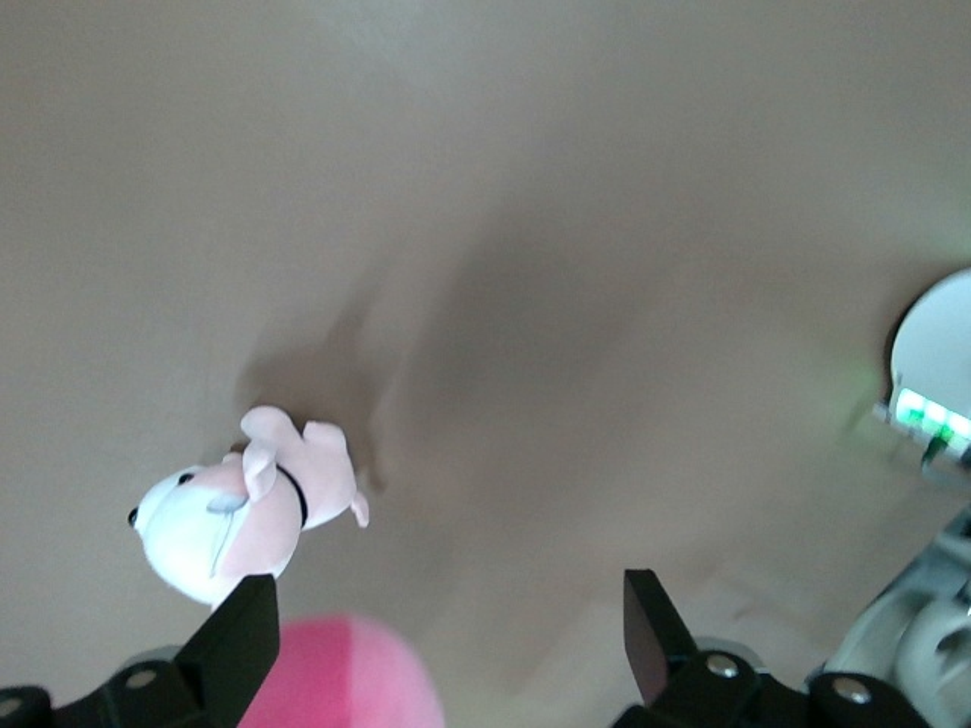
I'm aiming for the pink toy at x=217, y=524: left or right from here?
left

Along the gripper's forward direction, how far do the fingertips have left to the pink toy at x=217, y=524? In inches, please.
9.0

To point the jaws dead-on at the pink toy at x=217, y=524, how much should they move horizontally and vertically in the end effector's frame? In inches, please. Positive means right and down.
-6.8, 2.9

